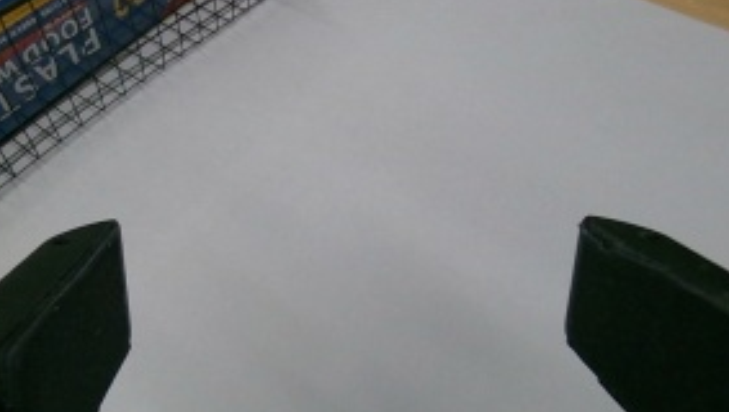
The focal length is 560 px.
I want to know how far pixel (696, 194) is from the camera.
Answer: 26.9 cm
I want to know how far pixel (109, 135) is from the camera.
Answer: 26.0 cm
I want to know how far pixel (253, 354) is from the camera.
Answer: 20.8 cm
